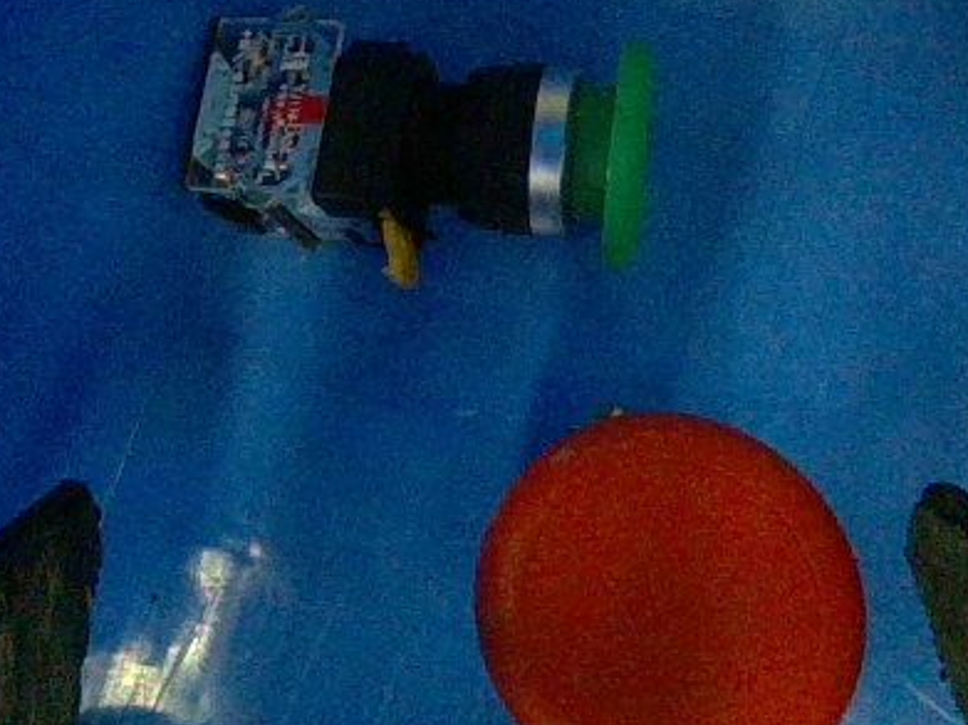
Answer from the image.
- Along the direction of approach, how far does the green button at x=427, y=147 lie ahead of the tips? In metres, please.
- Approx. 0.082 m.
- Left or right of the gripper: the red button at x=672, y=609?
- Right.
